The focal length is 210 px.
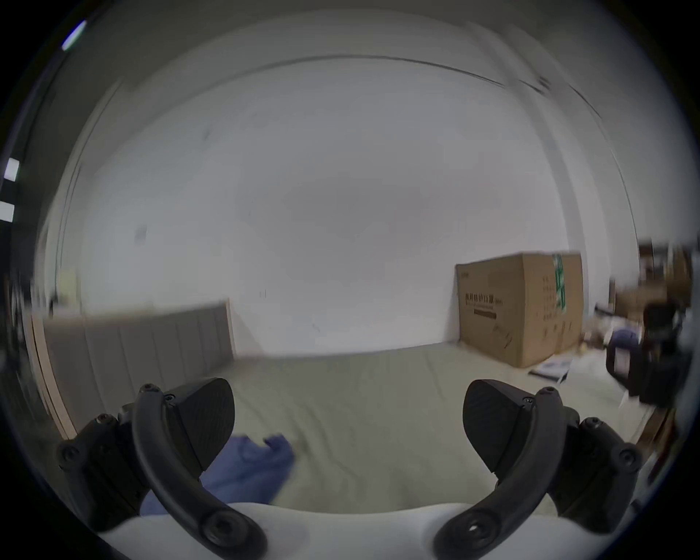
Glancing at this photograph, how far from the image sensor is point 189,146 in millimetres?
1273

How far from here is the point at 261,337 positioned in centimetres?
124.0

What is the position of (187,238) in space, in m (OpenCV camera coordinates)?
(-1.254, -0.324, 1.258)

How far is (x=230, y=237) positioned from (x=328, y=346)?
0.987 metres

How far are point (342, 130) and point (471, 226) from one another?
115.1 centimetres

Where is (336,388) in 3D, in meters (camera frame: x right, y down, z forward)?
(-0.056, 0.426, 0.749)

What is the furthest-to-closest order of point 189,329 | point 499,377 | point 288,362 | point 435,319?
point 435,319
point 288,362
point 189,329
point 499,377

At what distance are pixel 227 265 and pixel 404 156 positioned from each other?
144.0 centimetres

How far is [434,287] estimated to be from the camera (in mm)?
1246

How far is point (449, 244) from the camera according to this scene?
4.098 ft

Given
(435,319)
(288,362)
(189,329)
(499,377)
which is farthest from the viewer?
(435,319)

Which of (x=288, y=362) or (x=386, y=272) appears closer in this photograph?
(x=288, y=362)

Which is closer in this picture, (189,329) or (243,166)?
(189,329)

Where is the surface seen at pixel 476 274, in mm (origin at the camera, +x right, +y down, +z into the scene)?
(699, -37, 1017)

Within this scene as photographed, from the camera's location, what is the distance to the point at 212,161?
1269 millimetres

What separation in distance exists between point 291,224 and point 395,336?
3.142 ft

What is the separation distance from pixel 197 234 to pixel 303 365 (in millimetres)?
1225

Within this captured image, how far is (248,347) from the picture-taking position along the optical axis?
123.7cm

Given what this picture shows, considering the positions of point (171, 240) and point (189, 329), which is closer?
point (189, 329)

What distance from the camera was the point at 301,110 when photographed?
1.265 m

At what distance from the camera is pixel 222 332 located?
109.0cm

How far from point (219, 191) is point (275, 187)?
0.470m

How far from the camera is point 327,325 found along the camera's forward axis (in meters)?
1.243
